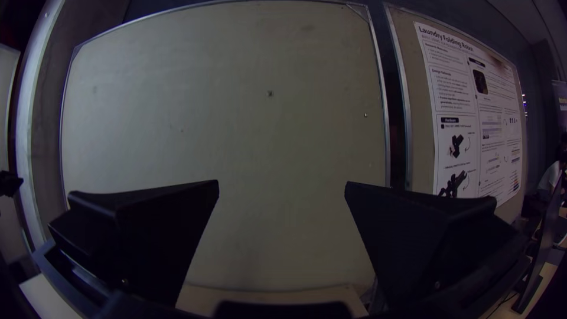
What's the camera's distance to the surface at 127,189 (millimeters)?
around 574 mm
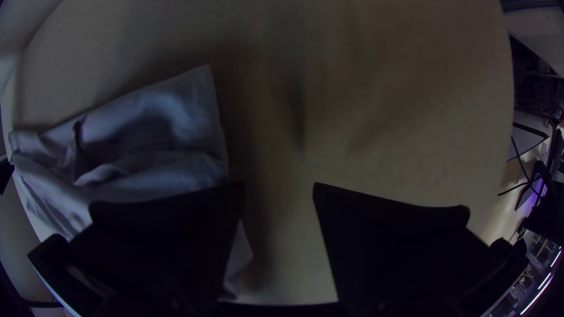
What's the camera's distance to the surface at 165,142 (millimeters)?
around 98 mm
